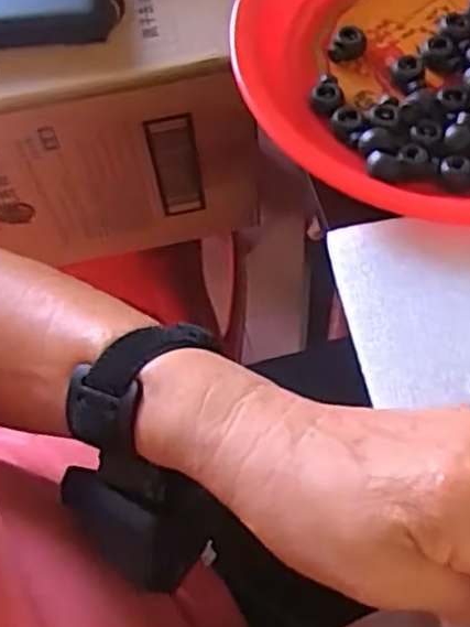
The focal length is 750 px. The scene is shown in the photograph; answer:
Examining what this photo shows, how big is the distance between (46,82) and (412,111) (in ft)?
0.89

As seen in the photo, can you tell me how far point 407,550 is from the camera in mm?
236

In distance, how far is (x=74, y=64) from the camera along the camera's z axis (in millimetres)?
519

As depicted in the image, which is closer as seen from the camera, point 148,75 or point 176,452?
point 176,452

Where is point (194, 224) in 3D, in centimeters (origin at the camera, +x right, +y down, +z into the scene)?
(-3.7, -8.2, 68.4)

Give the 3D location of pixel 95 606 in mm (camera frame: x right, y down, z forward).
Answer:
(-59, 123, 331)

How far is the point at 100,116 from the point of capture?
1.734 feet

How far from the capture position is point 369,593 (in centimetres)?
24.5

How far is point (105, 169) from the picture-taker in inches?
23.10

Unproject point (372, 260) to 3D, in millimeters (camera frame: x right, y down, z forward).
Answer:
(63, -25, 341)

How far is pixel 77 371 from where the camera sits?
309 mm

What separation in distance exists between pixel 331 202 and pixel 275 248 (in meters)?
0.81

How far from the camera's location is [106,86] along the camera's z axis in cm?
51.0

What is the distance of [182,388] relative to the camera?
285mm

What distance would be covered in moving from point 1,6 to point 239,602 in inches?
16.40

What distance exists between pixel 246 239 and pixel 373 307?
0.83 m

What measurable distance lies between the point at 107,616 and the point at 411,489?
0.17 meters

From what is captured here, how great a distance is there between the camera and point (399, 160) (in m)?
0.35

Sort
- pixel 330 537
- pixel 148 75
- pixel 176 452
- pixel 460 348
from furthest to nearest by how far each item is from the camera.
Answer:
pixel 148 75 → pixel 460 348 → pixel 176 452 → pixel 330 537

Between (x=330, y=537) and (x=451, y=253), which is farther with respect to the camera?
(x=451, y=253)

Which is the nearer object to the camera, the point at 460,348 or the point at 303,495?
the point at 303,495

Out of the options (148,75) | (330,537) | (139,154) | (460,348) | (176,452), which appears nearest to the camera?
(330,537)

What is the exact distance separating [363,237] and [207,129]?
0.25m
